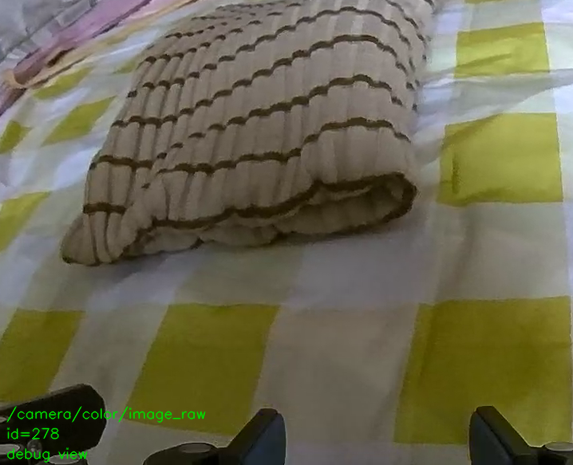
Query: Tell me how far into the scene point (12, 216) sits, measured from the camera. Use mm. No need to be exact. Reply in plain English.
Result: It's roughly 401 millimetres from the lens.
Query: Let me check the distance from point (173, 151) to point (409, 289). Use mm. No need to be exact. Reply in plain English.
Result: About 133 millimetres apart.
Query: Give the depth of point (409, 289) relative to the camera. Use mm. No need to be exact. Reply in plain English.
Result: About 218 millimetres from the camera.
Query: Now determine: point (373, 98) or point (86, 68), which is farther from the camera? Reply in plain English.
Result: Point (86, 68), I'd say.
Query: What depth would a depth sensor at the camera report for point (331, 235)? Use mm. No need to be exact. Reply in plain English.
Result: Roughly 258 millimetres from the viewpoint.
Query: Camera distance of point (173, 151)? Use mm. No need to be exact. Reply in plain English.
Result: Its depth is about 281 millimetres.
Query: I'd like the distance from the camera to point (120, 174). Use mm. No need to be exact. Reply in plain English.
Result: Around 286 millimetres.
